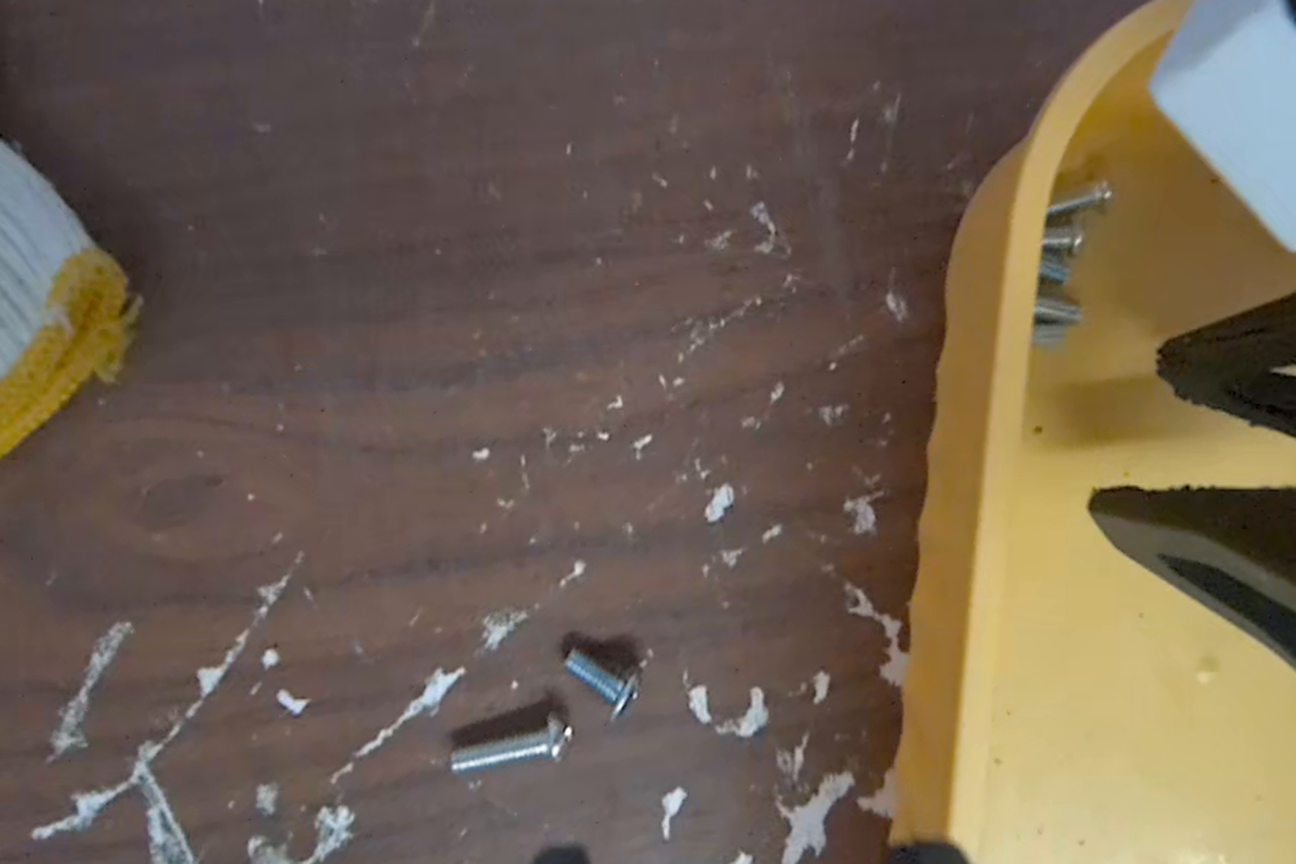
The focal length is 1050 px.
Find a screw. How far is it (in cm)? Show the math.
Pixel: (535, 741)
Endpoints: (454, 773), (568, 725)
Size in pixels = √((568 - 454)² + (773 - 725)²) = 124 px
True size ≈ 2.4 cm
Distance from the camera = focal length × true size / size in pixels = 1050 × 2.4 / 124 = 20.3 cm
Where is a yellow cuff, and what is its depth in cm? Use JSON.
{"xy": [88, 326], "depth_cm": 19.8}
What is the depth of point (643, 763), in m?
0.219
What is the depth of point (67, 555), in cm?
20.5
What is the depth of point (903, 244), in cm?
23.5
